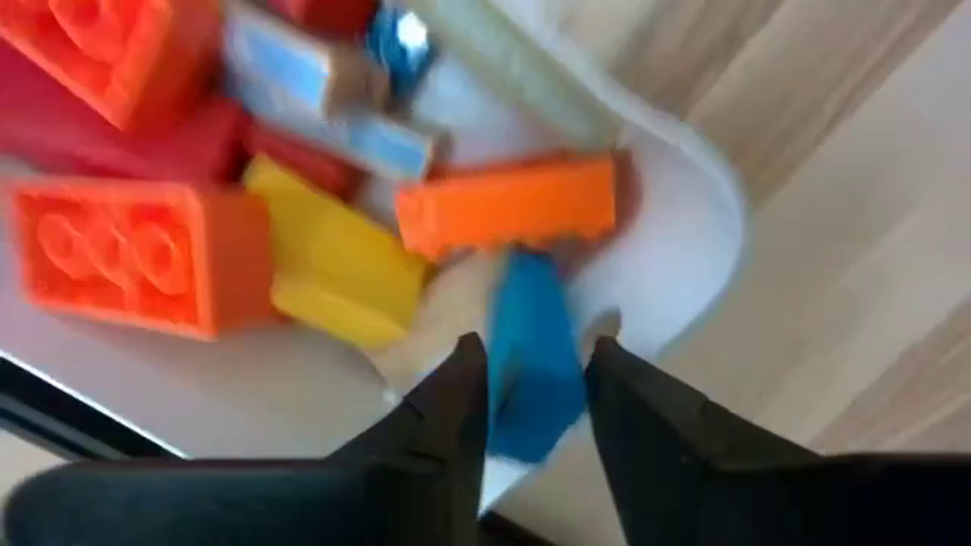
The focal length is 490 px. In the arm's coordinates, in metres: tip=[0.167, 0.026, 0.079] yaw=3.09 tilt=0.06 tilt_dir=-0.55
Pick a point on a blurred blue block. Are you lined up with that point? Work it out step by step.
Blurred blue block: at (534, 352)
Where the gripper would land: (535, 362)
Error right in the image ≈ 0.000 m
Error up in the image ≈ 0.004 m
Image right, in the arm's axes = (cos(yaw), sin(yaw)) = (cos(3.09), sin(3.09)) = (-0.999, 0.052)
Image up, in the arm's axes = (-sin(yaw), cos(yaw)) = (-0.052, -0.999)
Move = error right * image right + error up * image up = 0.000 * (-0.999, 0.052) + 0.004 * (-0.052, -0.999) = (0.000, -0.004) m
Target = tip + move = (0.167, 0.026) + (0.000, -0.004) = (0.167, 0.022) m
Length of the move = sqrt(0.000^2 + (-0.004)^2) = 0.004 m
Lined up (within 0.02 m)? 0.004 < 0.02, so yes
